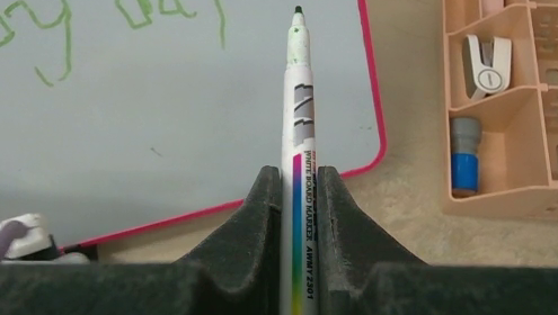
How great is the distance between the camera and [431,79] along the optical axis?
0.479 m

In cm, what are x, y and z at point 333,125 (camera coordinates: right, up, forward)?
(4.5, 2.7, 39.9)

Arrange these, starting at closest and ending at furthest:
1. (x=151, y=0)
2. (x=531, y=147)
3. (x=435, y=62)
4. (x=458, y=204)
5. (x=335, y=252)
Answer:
(x=335, y=252) < (x=151, y=0) < (x=531, y=147) < (x=458, y=204) < (x=435, y=62)

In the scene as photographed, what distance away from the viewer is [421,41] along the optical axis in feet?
1.629

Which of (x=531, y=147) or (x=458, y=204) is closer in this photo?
(x=531, y=147)

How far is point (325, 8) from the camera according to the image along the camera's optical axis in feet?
1.148

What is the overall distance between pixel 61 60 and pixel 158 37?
7.0 cm

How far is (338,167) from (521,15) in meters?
0.207

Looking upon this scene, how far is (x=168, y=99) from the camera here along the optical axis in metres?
0.373

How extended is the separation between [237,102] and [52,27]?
13.8 cm

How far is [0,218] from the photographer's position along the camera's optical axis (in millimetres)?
408

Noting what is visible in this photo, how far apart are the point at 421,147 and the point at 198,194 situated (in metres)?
0.207

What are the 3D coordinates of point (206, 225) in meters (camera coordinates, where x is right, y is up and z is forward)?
(-0.064, -0.061, 0.451)

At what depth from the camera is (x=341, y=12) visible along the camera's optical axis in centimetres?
35.3

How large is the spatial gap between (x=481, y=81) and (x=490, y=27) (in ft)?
0.187

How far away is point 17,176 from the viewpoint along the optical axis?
0.391m

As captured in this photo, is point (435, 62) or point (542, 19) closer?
point (542, 19)

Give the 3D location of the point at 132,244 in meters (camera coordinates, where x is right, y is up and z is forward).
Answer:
(-0.131, -0.078, 0.454)

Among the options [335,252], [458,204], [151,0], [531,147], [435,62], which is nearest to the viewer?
[335,252]

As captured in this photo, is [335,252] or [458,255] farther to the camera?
[458,255]

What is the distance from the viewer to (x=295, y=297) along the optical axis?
102mm

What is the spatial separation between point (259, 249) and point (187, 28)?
0.948 ft

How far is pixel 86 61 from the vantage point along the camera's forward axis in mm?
352
